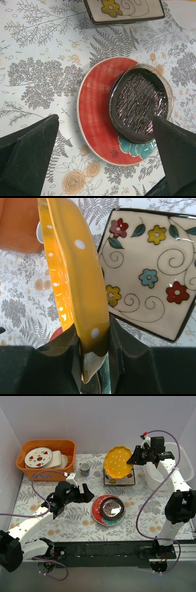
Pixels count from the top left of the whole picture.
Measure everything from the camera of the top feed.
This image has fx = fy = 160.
**Question:** What left-right shift would put the TCP in line with the dark round plate seen at (138, 104)? Round it.
**Answer:** right: 6 centimeters

**Question:** How far does the hand have to reach forward to get level with the dark round plate seen at (138, 104)? Round it.
**Answer:** 12 centimeters

**Question:** fingertips—the red-and-teal plate seen at (97, 110) distance? Round it.
**Answer:** 15 centimeters

